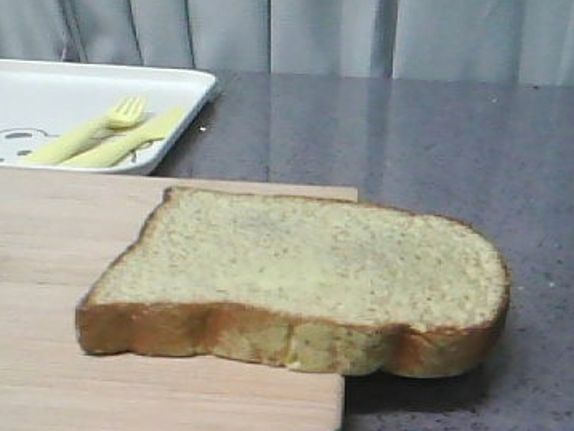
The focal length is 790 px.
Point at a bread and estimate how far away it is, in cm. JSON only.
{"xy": [297, 279], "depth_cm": 27.8}
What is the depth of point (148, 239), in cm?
30.3
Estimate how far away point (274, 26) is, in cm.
72.5
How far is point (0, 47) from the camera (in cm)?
75.6
